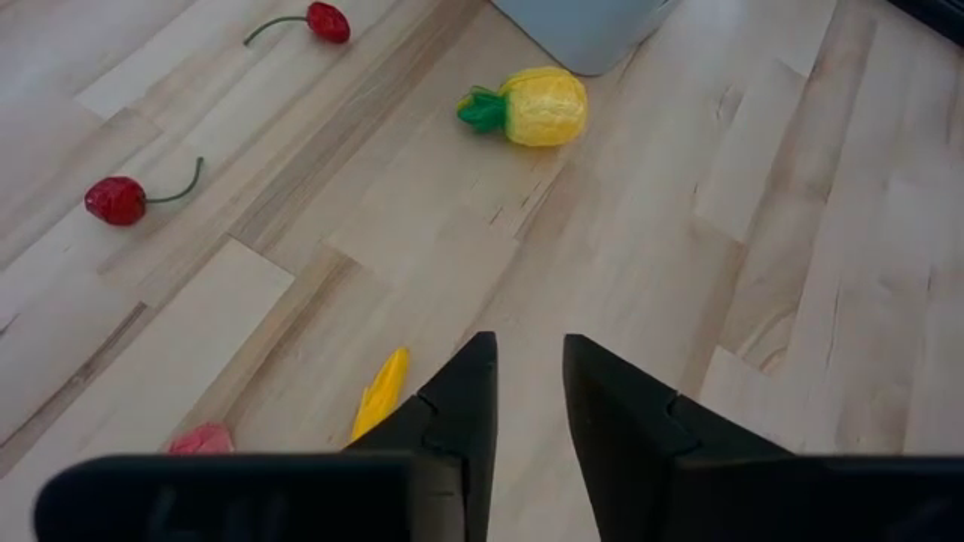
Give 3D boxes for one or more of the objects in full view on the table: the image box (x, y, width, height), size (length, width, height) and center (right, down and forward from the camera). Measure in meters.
red toy cherry: [84, 158, 119, 68]; [0.056, 0.022, 0.018]; [-0.171, -0.037, 0.254] m
yellow toy pineapple: [458, 68, 129, 78]; [0.073, 0.040, 0.044]; [0.024, -0.098, 0.309] m

